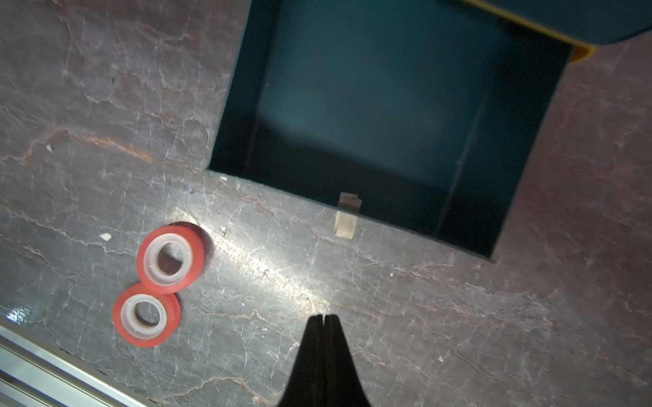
- Please tell me the depth of the table near 406,316 as seen from the camera.
- Around 21.6cm
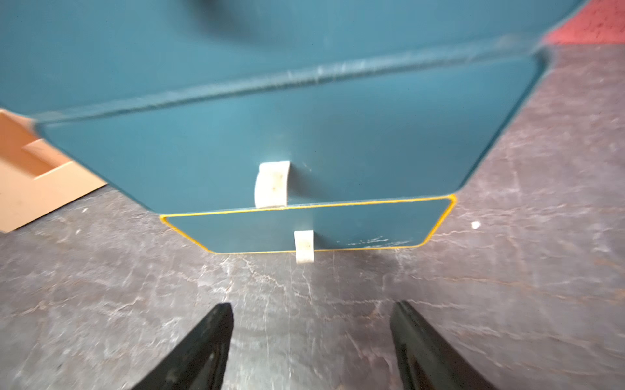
- Please tell me the depth of the yellow-rimmed bottom drawer near 355,229 as seen from the camera.
- Around 15.4cm
